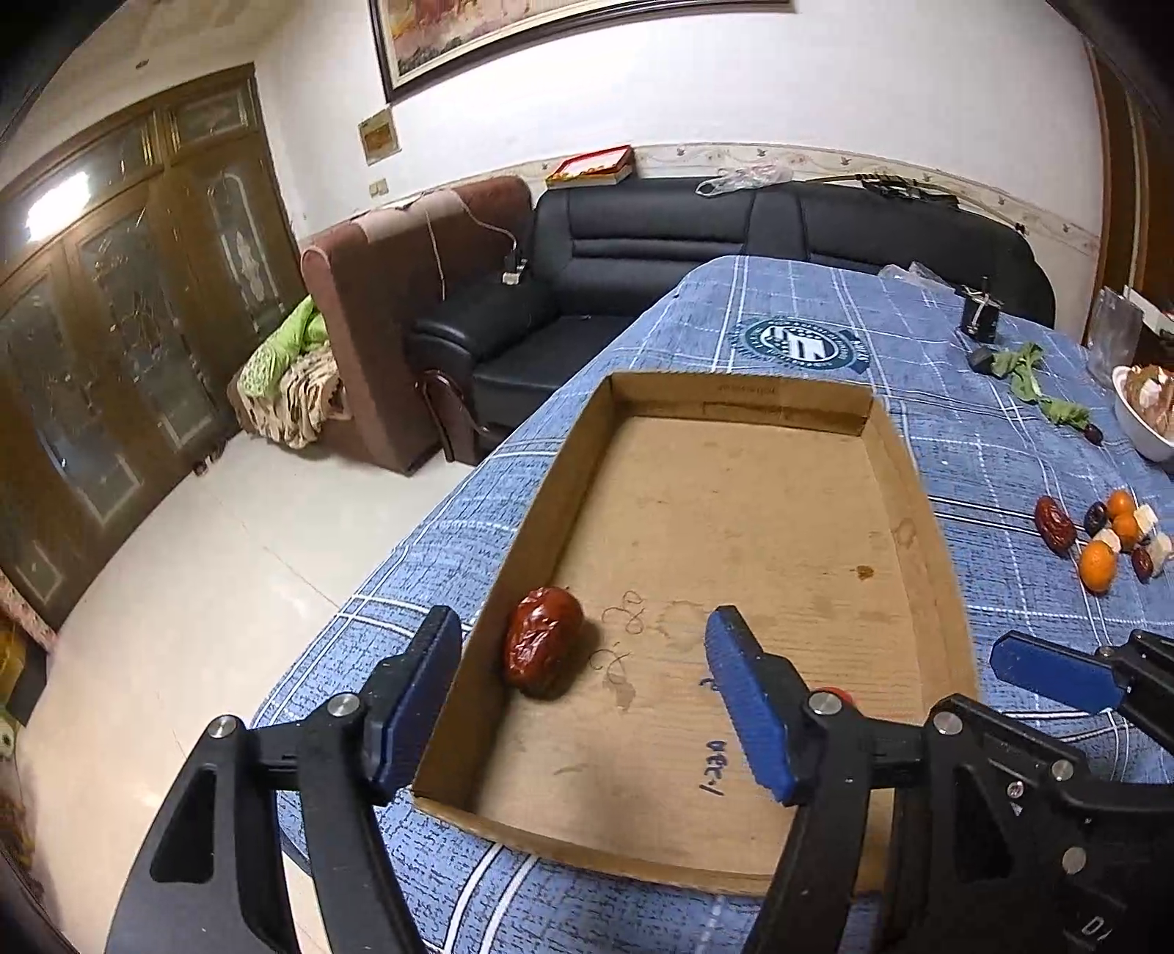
Would the blue plaid cloth at pixel 960,415 mostly fit inside a crop of the image's right half?
=> Yes
Which side border of the image, left or right, has more space between it and the blue plaid cloth at pixel 960,415?
=> Left
